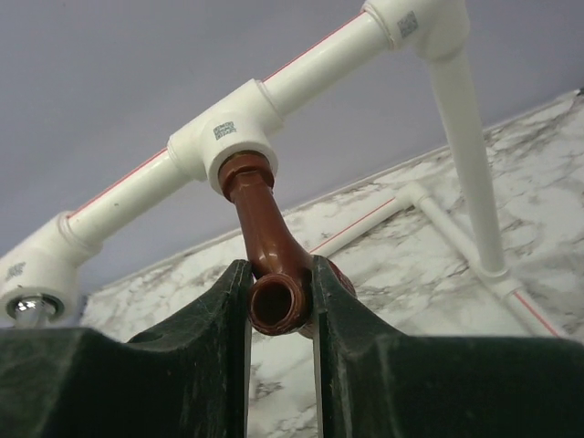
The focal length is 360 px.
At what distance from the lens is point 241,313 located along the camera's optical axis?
10.8cm

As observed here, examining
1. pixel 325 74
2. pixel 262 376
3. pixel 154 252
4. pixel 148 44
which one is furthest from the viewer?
pixel 154 252

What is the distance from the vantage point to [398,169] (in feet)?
2.132

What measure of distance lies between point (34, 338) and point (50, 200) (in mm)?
785

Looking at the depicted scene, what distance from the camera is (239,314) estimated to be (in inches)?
4.16

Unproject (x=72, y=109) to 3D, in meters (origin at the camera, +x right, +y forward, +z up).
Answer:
(-0.339, 0.539, 0.172)

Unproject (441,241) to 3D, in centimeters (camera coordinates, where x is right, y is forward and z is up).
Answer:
(21.6, 52.6, -2.9)

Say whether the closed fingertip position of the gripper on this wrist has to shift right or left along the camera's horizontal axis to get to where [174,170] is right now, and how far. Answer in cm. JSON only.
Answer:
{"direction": "left", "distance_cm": 6.2}

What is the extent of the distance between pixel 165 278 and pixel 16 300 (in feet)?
2.035

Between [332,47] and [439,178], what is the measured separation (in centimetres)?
46.1

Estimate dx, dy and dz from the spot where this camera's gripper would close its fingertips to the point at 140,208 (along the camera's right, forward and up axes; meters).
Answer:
(-0.084, 0.057, 0.027)

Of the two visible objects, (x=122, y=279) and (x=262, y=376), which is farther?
(x=122, y=279)

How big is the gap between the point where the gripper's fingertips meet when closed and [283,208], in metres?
0.589

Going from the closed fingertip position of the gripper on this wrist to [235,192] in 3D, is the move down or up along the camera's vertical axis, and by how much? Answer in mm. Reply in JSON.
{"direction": "up", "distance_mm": 34}

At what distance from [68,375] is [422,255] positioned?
537 millimetres

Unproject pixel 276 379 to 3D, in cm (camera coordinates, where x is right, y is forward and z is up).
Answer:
(-2.6, 52.2, -23.1)

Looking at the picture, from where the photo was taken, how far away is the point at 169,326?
0.082m

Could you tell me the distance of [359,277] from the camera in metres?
0.555

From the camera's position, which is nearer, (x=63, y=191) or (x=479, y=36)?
(x=479, y=36)

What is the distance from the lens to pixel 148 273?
2.750ft

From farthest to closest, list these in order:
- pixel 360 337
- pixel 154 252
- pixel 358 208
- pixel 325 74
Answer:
pixel 154 252, pixel 358 208, pixel 325 74, pixel 360 337

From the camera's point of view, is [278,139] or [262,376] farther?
[278,139]

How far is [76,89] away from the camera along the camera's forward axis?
1.692 feet

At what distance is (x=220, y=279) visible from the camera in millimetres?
118

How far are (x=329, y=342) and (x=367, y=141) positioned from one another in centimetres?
59.3

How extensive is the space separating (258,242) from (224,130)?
6.9cm

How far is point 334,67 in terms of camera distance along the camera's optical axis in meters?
0.189
